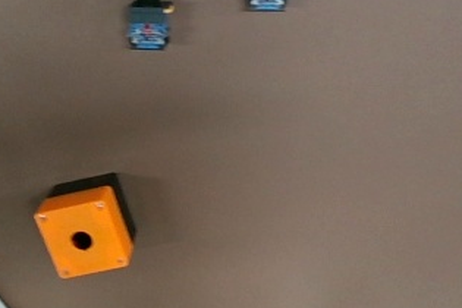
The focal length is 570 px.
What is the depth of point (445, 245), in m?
0.647
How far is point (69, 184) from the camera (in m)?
0.609
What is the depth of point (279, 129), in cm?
58.9
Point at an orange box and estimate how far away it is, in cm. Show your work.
Location: (84, 217)
Edges: (75, 180), (95, 272)
Size in the image = sqrt((95 - 75)^2 + (272 - 180)^2) = 94 px
Physical size: about 9.9 cm
Distance from the camera = focal length * physical size / size in the image = 570 * 9.9 / 94 = 60.0 cm
